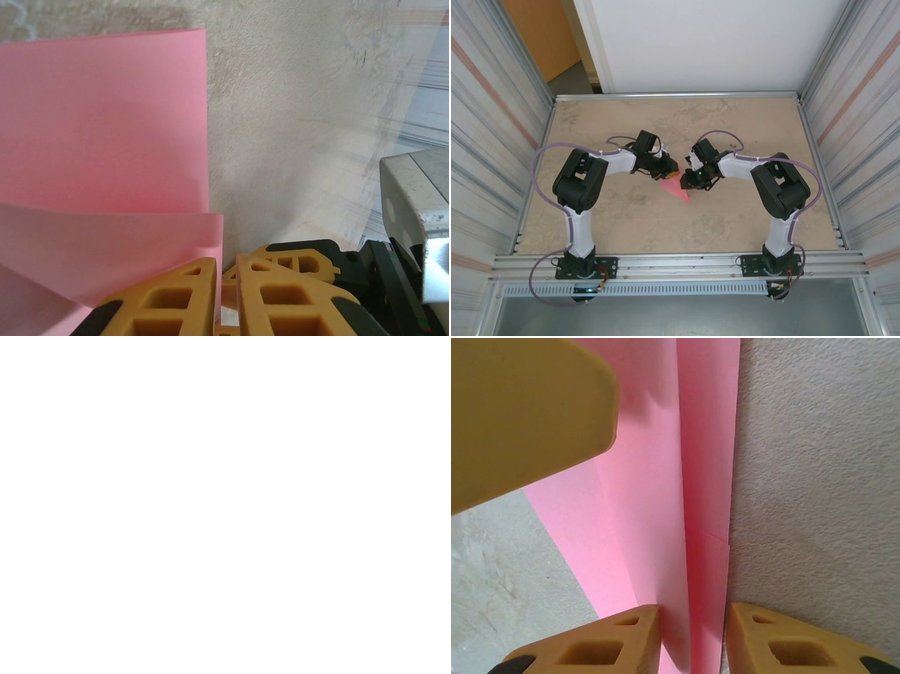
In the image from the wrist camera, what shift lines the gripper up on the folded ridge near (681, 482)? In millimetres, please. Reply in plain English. You point straight at the folded ridge near (681, 482) after moving 4 millimeters left and 37 millimeters up.
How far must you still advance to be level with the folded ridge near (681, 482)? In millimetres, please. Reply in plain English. Projected onto the approach axis, the distance from the fingertips to the folded ridge near (681, 482) comes to 11 millimeters.
